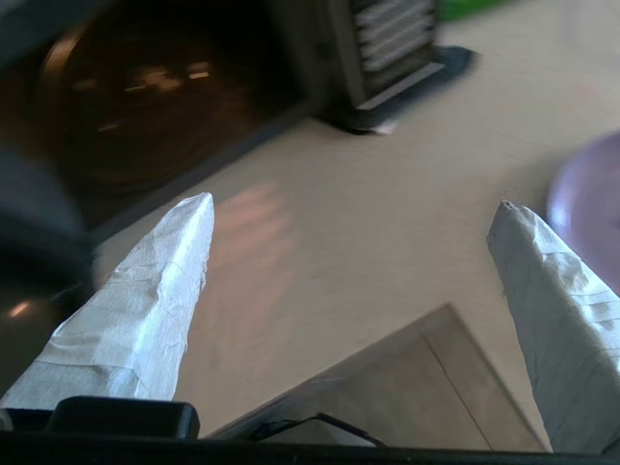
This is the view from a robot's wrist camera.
Question: Depth to the point at (479, 160), please. (in cm) Answer in a sentence.
Answer: Seen from the camera, the point at (479, 160) lies at a depth of 45.7cm.

Question: Can you tell how far the point at (71, 234) is from the camera, in cm? Answer in a sentence.
Answer: The point at (71, 234) is at a depth of 47.6cm.

Question: What's the 3D distance the point at (241, 323) to the point at (26, 319), in cm? Answer in a sentence.
Answer: The Euclidean distance from the point at (241, 323) to the point at (26, 319) measures 28.5cm.

Question: Depth reading at the point at (241, 323), in cm? Answer in a sentence.
Answer: By my estimate, the point at (241, 323) is 45.8cm from the camera.

Question: Could you work out the distance between the point at (479, 160) and the point at (71, 234), in cm? Answer in a sentence.
Answer: The distance from the point at (479, 160) to the point at (71, 234) is 46.9cm.

Question: Which is closer to where the photo was taken from, the point at (609, 162) or the point at (26, 319)? Answer in a sentence.
Answer: Of the point at (609, 162) and the point at (26, 319), nearest the camera position is the point at (609, 162).

Question: What's the spatial distance between the point at (609, 162) and the point at (525, 88), in cm? Answer in a sentence.
Answer: The direct distance between the point at (609, 162) and the point at (525, 88) works out to 12.4cm.

